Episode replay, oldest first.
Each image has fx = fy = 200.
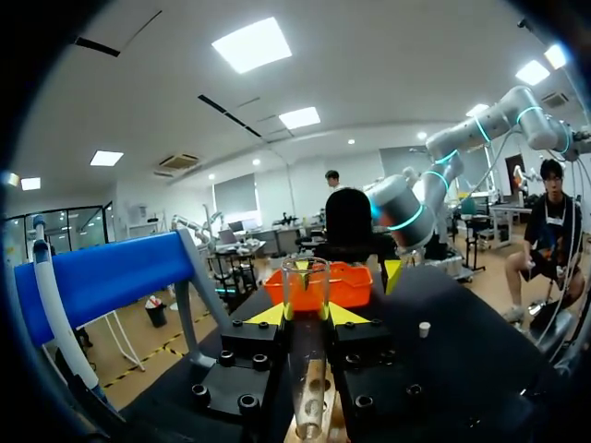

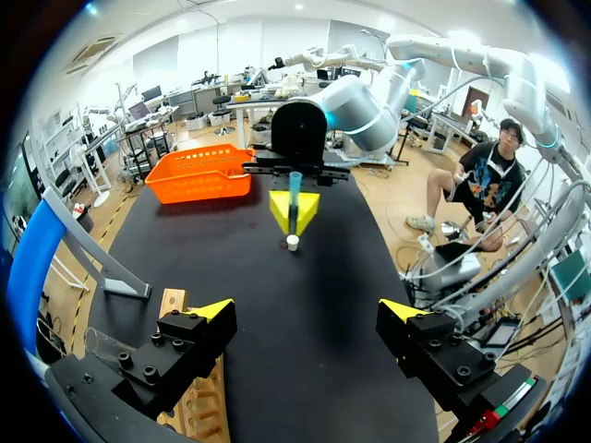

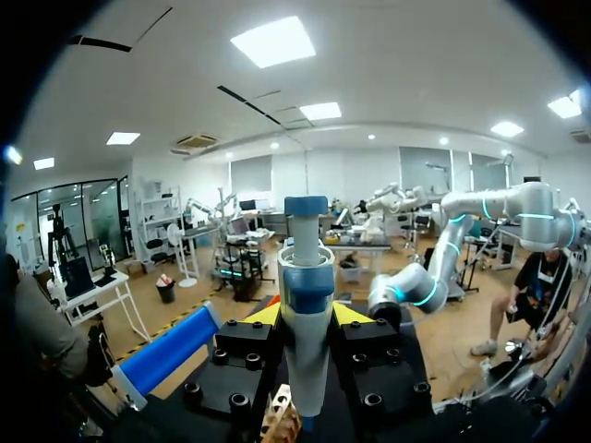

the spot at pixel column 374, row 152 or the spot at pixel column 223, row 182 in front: the spot at pixel column 374, row 152
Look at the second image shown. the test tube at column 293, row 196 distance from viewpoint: 0.5 feet
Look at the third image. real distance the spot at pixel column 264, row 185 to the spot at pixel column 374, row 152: 10.9 feet
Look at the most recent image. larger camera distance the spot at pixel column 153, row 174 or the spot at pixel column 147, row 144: the spot at pixel column 153, row 174
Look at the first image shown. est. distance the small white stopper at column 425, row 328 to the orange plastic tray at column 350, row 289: 0.7 feet
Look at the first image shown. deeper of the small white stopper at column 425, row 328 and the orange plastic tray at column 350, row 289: the orange plastic tray
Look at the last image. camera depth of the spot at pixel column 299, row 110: 8.9 feet
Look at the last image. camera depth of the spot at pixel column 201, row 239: 16.0 feet
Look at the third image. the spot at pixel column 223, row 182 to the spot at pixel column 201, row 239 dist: 6.9 feet
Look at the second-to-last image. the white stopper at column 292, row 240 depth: 1.2 feet
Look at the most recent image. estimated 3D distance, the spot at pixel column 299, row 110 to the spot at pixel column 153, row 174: 12.0 feet
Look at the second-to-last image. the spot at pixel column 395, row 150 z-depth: 8.4 feet
